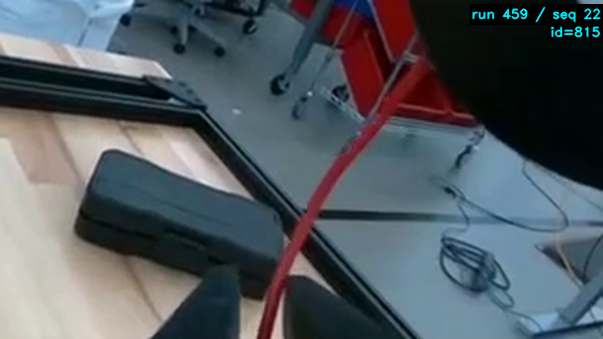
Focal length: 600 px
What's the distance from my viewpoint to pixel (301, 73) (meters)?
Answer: That's 3.57 m.
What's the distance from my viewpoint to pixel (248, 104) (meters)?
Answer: Somewhere near 3.15 m.
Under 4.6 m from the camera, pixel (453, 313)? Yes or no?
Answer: yes
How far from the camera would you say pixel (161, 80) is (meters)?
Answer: It's 0.70 m away.
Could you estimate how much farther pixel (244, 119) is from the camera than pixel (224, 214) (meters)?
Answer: Close to 2.48 m.
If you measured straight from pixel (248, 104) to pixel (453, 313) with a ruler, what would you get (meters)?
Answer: roughly 1.50 m
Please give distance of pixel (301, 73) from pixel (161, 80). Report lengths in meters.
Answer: I'd say 2.91 m.
